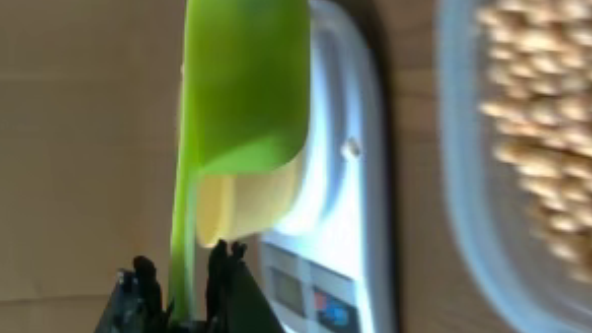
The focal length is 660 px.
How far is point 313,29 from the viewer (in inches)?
14.78

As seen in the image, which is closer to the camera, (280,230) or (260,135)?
(260,135)

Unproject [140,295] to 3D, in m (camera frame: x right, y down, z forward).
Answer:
(-0.020, 0.016, 0.083)

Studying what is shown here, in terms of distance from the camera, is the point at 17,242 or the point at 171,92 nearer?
the point at 171,92

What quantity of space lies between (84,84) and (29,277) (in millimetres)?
348

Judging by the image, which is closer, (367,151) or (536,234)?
(536,234)

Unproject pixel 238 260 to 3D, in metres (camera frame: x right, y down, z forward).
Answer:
(-0.008, 0.013, 0.091)

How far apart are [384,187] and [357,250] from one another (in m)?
0.036

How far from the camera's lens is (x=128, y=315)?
0.254ft

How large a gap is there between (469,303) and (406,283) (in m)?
0.049

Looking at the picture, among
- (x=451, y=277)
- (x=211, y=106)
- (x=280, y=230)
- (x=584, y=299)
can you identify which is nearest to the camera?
(x=211, y=106)

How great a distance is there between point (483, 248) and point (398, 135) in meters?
0.178

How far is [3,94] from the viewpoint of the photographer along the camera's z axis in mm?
1069

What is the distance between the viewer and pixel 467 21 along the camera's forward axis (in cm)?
19.1

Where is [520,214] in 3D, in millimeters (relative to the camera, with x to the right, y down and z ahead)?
(57, 12, 189)

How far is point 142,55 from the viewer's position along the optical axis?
1075 millimetres

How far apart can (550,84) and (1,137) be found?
1058 millimetres

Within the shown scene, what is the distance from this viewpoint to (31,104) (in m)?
1.089

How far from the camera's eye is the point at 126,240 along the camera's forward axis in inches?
45.75

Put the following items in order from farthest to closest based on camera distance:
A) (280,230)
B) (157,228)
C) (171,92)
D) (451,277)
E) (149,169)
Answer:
1. (149,169)
2. (157,228)
3. (171,92)
4. (280,230)
5. (451,277)

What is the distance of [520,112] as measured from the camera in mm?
187

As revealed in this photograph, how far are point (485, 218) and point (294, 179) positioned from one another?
0.199 meters

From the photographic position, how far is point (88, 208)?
1133 millimetres
